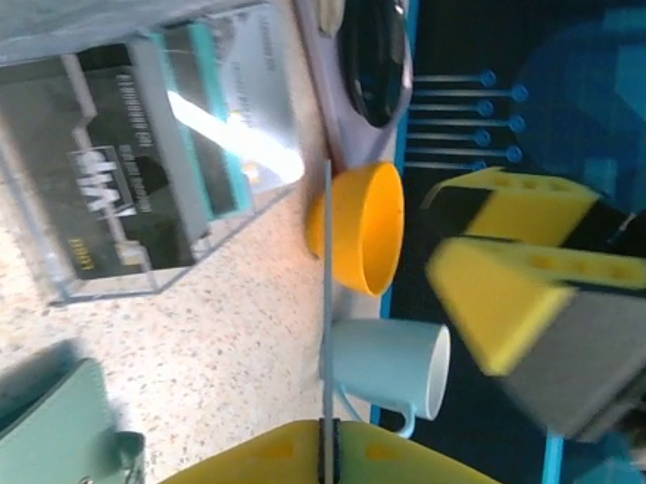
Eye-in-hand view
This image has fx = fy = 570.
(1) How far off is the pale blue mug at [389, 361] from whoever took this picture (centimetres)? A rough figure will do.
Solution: 49 centimetres.
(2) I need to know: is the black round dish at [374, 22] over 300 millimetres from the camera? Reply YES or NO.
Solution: YES.
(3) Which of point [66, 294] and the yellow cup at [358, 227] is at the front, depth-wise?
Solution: Point [66, 294].
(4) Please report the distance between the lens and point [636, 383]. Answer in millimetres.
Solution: 170 millimetres.
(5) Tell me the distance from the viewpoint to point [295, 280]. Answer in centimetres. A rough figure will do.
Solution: 46 centimetres.
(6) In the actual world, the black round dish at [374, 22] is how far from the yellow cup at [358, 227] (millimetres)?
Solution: 213 millimetres.
